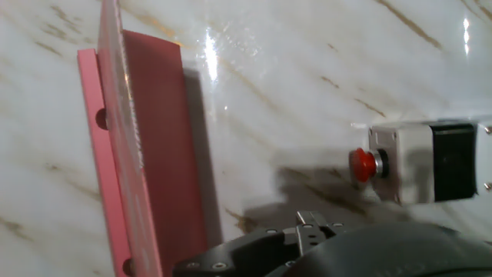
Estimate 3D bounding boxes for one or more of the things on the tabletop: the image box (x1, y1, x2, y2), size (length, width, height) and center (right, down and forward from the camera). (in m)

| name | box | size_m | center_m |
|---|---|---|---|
| red emergency stop button | [350, 148, 377, 182] | [0.032, 0.015, 0.050] | [0.115, 0.024, 0.353] |

